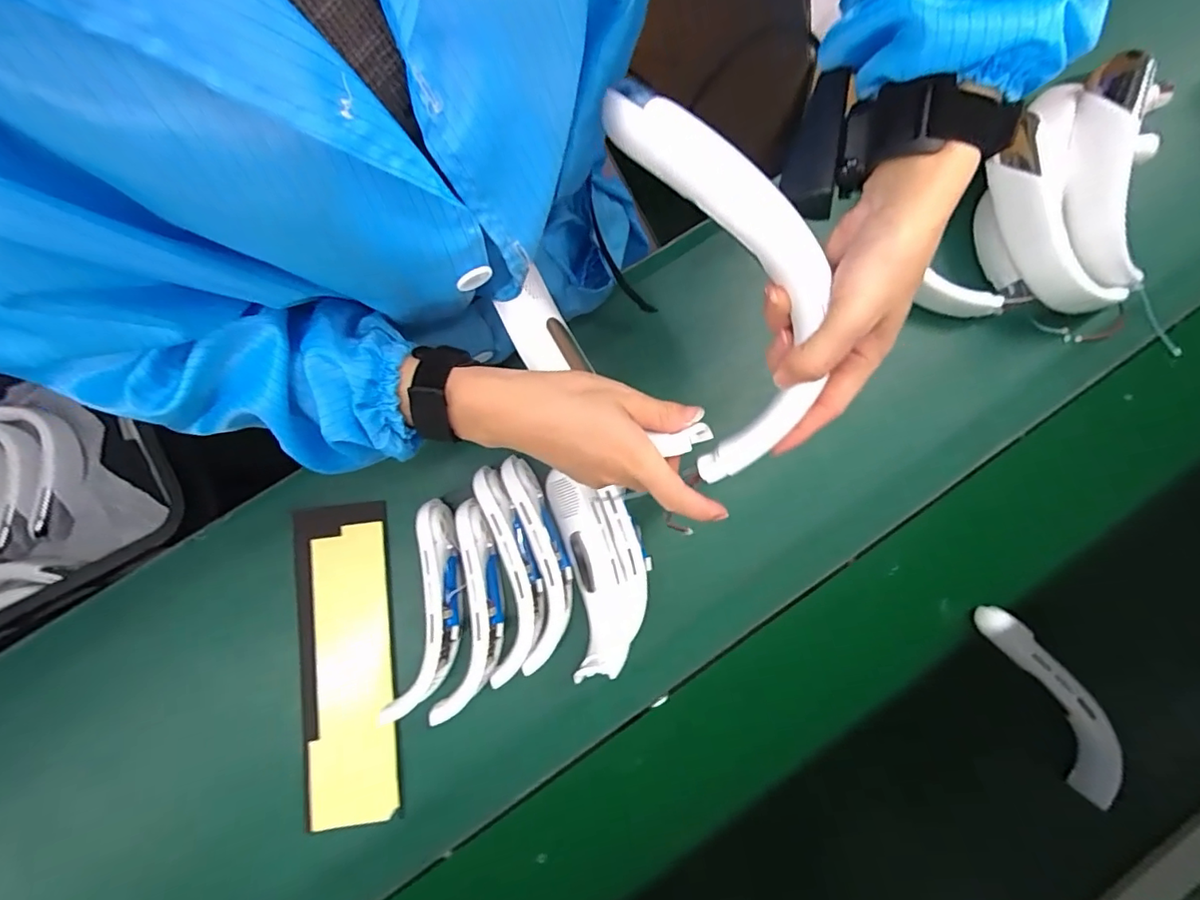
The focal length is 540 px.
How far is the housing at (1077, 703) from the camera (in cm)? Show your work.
Edge pixels: (992, 606), (1111, 807)
Real size ≈ 22.9 cm
Apparent size = √((1111 - 992)² + (807 - 606)²) = 234 px
Distance from the camera = focal length · real size / apparent size = 540 · 22.9 / 234 = 52.8 cm
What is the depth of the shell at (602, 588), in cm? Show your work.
Edge pixels: (582, 484), (612, 679)
Real size ≈ 19.0 cm
Apparent size = √((612 - 582)² + (679 - 484)²) = 197 px
Distance from the camera = focal length · real size / apparent size = 540 · 19.0 / 197 = 52.1 cm
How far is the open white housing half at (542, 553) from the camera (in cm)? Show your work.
Edge pixels: (513, 456), (535, 673)
Real size ≈ 21.2 cm
Apparent size = √((535 - 513)² + (673 - 456)²) = 218 px
Distance from the camera = focal length · real size / apparent size = 540 · 21.2 / 218 = 52.5 cm
